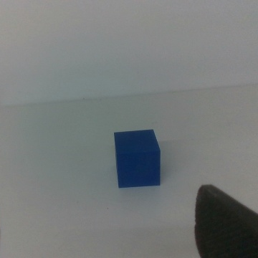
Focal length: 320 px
To grasp the blue cube seen at (137, 158), the jaws have to slide right.
Measured along the approach axis, the fingertips are short of the blue cube seen at (137, 158) by 23.4 cm.
